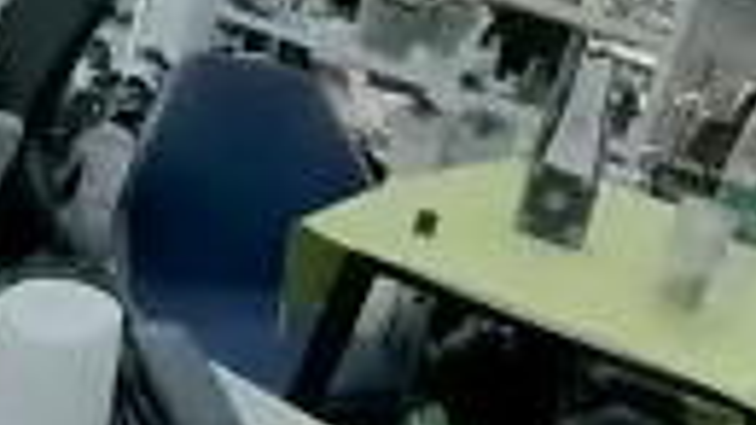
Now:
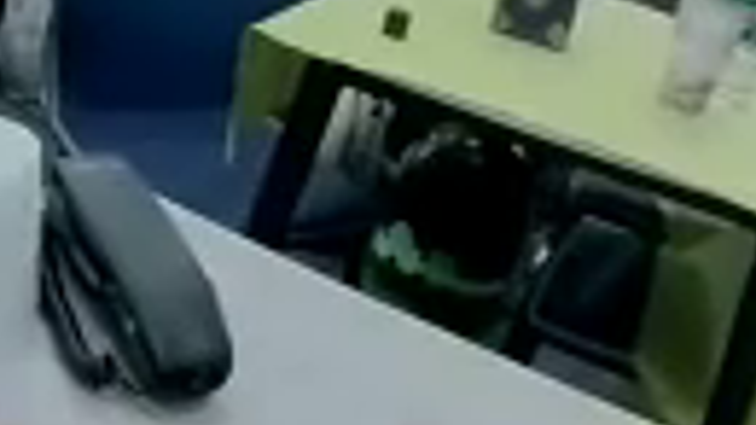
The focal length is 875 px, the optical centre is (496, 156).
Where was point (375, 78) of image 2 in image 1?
[403, 271]
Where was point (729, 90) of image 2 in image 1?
[724, 286]
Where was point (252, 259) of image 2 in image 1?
[290, 420]
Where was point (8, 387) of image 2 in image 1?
out of view
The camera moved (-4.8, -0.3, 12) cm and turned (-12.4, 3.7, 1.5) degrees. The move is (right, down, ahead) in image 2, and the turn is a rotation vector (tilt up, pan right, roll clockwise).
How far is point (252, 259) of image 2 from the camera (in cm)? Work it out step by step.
In image 1: (290, 420)
Lens distortion: too large to triangulate
Depth: about 55.7 cm
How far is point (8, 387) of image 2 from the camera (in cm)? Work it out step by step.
In image 1: out of view, so can't triangulate
Depth: about 38.1 cm
